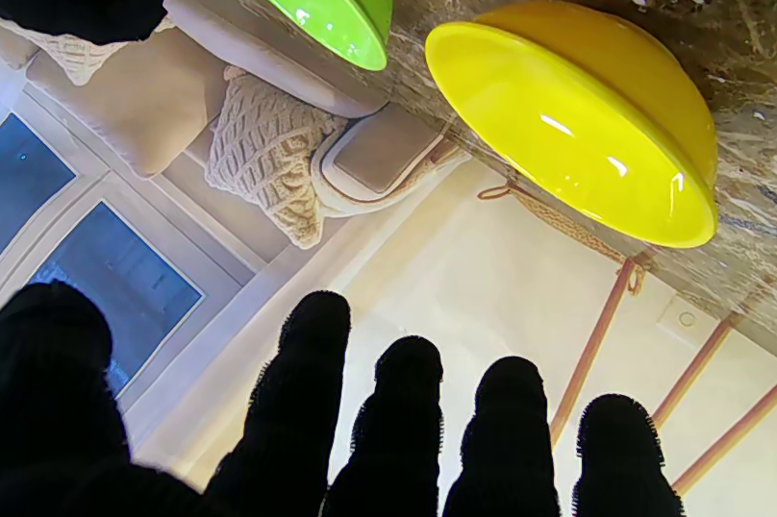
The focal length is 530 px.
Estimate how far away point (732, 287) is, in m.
0.394
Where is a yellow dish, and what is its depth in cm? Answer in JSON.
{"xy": [602, 141], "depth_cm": 26.1}
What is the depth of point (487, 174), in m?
0.581
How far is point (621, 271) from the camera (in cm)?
52.9
